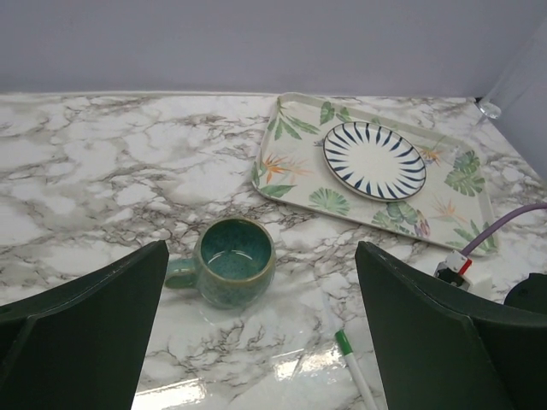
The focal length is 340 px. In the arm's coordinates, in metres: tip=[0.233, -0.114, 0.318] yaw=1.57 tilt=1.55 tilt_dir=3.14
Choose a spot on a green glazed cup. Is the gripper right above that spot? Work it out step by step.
Green glazed cup: at (231, 266)
Spot straight below the gripper: (222, 386)
Offset right in the image ≈ -0.003 m
Offset up in the image ≈ 0.148 m
Image right, in the arm's axes = (cos(yaw), sin(yaw)) = (cos(1.57), sin(1.57)) = (0.001, 1.000)
Image up, in the arm's axes = (-sin(yaw), cos(yaw)) = (-1.000, 0.001)
Move = offset right * image right + offset up * image up = -0.003 * (0.001, 1.000) + 0.148 * (-1.000, 0.001) = (-0.148, -0.003) m
Target = tip + move = (0.233, -0.114) + (-0.148, -0.003) = (0.085, -0.117) m
Length of the move = sqrt((-0.148)^2 + (-0.003)^2) = 0.148 m
Lined up (within 0.02 m)? 0.148 >= 0.02, so no
